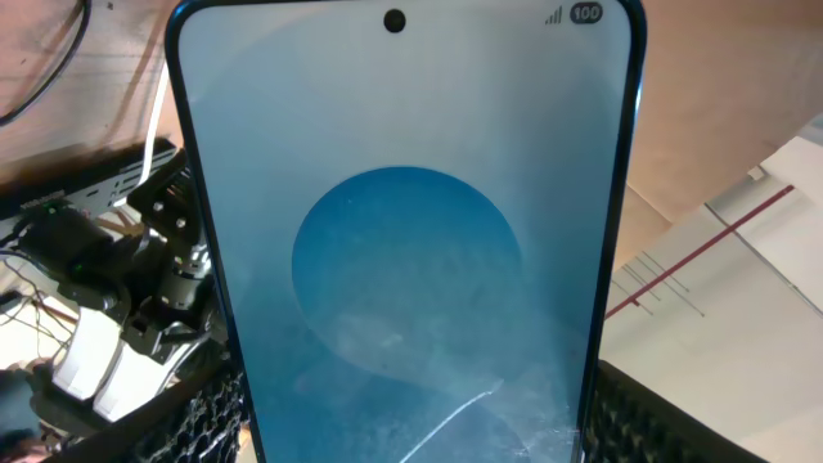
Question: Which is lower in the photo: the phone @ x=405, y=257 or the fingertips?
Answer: The fingertips.

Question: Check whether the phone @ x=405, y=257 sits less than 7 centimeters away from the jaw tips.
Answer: Yes.

